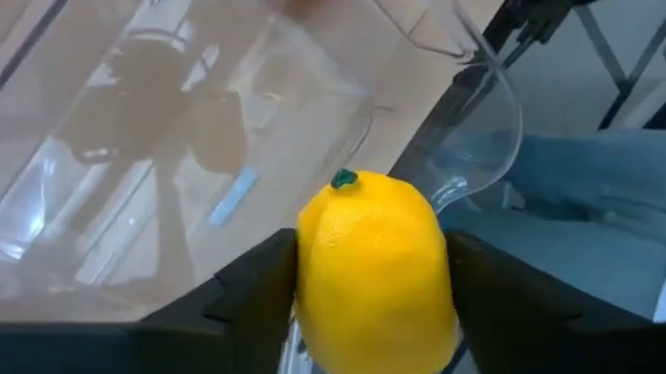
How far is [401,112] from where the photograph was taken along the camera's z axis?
27.7 cm

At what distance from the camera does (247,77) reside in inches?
8.75

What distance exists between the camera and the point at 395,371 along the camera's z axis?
9.1cm

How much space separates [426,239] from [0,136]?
0.677 feet

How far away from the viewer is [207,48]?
208mm

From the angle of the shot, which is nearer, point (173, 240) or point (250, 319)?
point (250, 319)

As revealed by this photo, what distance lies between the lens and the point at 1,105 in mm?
179

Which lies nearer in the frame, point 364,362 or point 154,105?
point 364,362

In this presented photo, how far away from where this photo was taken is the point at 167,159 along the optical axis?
21.7cm

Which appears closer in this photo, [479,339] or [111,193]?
[479,339]

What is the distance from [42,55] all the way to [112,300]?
13.8cm

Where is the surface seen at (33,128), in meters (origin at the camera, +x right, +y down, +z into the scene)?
(-0.147, -0.029, 0.186)

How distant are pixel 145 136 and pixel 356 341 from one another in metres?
0.174

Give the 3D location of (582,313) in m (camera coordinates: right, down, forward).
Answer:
(0.040, 0.020, 0.060)

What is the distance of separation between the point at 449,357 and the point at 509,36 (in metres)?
0.268

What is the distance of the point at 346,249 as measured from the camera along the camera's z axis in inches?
3.52

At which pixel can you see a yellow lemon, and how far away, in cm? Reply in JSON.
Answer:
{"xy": [372, 279], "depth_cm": 8.7}

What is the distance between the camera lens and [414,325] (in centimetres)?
8.8
